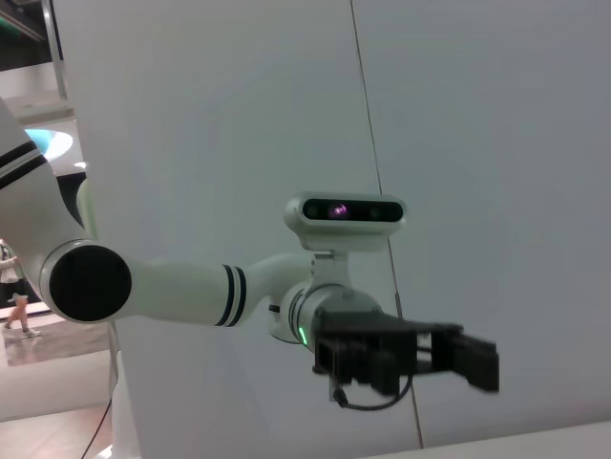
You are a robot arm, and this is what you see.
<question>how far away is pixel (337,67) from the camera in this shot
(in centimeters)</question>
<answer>72.4 cm.</answer>
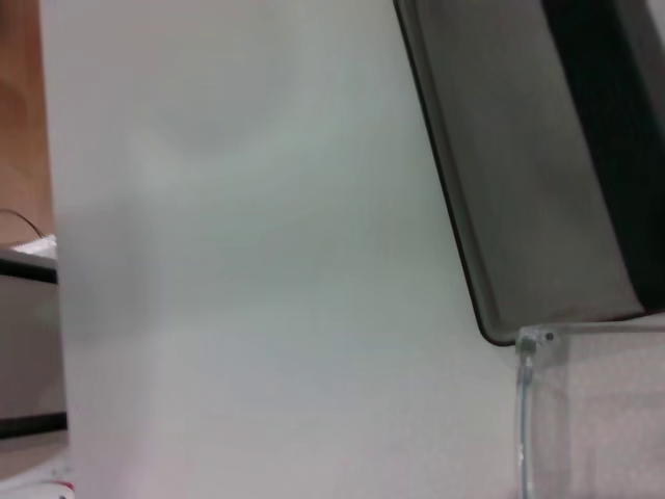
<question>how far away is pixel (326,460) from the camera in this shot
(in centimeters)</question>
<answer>24.5 cm.</answer>
